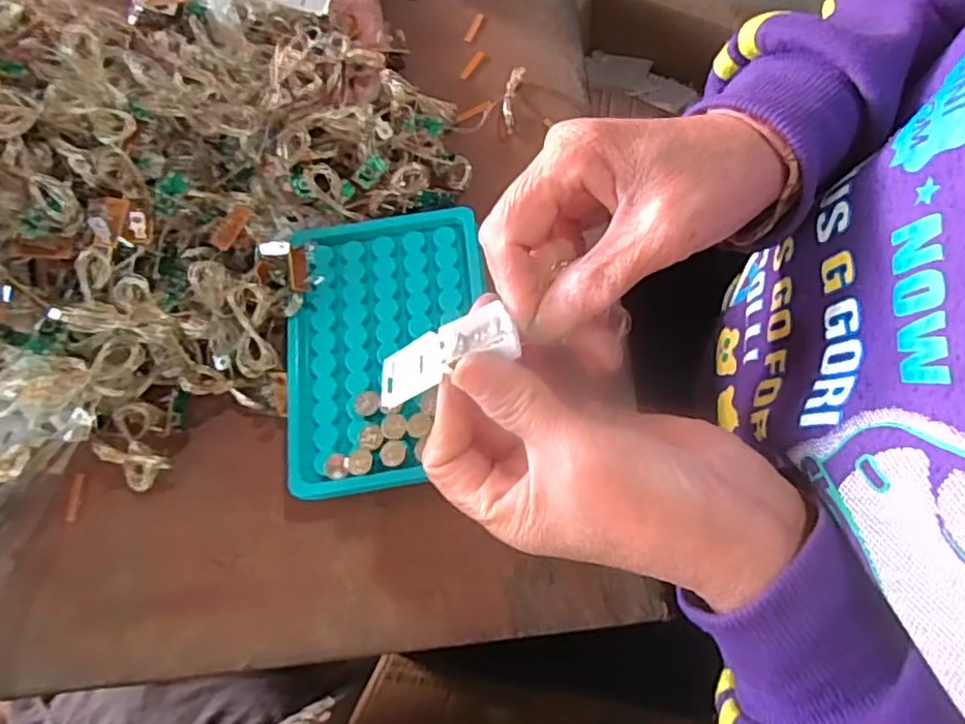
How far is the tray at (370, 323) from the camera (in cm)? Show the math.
Edges: (388, 218), (386, 489)
Real span ≈ 13.5 cm
Apparent span = sqrt((388 - 386)^2 + (489 - 218)^2) = 271 px
Focal length ≈ 660 px
Depth = focal length * real span / apparent span = 660 * 13.5 / 271 = 32.9 cm
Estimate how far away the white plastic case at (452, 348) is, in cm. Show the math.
Edges: (381, 378), (514, 322)
Real span ≈ 5.1 cm
Apparent span = sqrt((514 - 381)^2 + (378 - 322)^2) = 144 px
Depth = focal length * real span / apparent span = 660 * 5.1 / 144 = 23.4 cm
